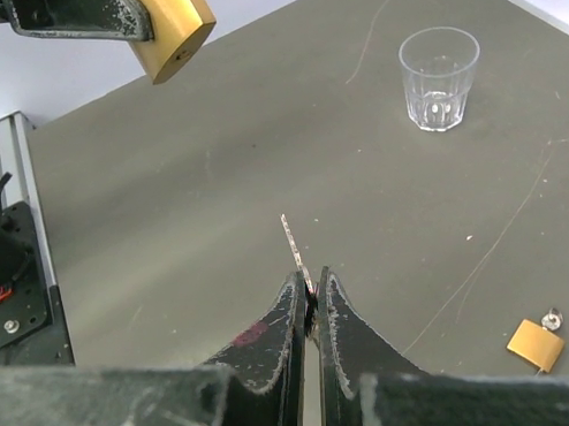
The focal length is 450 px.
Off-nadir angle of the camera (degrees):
38
